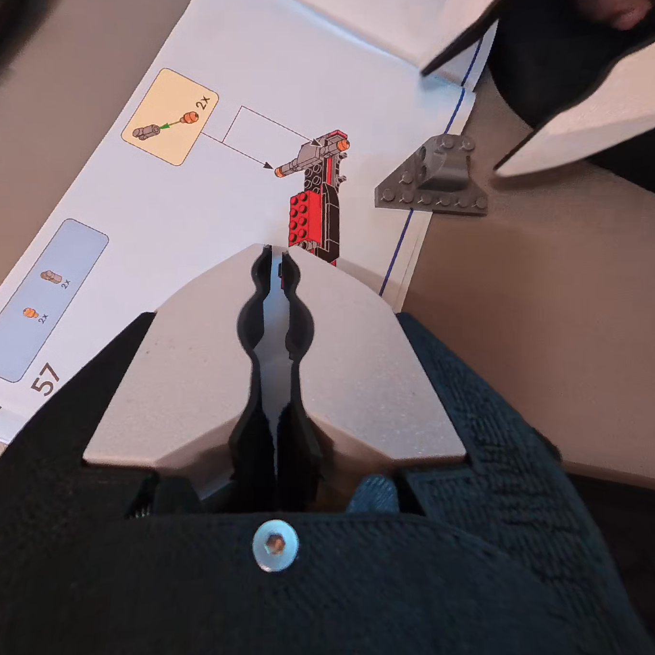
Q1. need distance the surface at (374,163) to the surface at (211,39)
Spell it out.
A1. eighty-six millimetres

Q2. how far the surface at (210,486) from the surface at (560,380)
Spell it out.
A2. one hundred fifty millimetres

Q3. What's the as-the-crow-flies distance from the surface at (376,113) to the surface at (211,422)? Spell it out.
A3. one hundred forty-eight millimetres

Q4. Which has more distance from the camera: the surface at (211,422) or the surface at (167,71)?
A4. the surface at (167,71)

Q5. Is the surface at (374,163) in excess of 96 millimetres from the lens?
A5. yes

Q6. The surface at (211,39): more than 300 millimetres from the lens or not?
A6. no

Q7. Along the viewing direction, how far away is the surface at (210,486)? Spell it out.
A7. seventy-two millimetres

